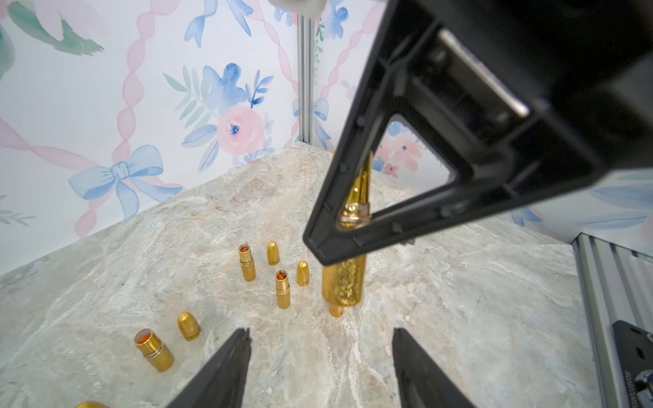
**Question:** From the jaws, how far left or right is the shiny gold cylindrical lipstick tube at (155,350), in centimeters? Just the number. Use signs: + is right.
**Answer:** -17.3

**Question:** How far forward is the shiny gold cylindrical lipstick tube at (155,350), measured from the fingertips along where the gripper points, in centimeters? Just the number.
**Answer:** 8.6

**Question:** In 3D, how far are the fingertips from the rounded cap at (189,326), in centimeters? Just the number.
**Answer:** 25.3

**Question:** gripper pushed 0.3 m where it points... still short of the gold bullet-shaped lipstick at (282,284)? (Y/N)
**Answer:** N

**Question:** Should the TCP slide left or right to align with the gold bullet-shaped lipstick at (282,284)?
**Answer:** left

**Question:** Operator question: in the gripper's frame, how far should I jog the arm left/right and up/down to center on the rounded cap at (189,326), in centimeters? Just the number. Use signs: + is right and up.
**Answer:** -15.8, -15.5

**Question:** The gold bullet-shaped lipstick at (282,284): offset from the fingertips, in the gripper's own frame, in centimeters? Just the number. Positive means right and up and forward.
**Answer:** -5.0, -12.6, 15.6

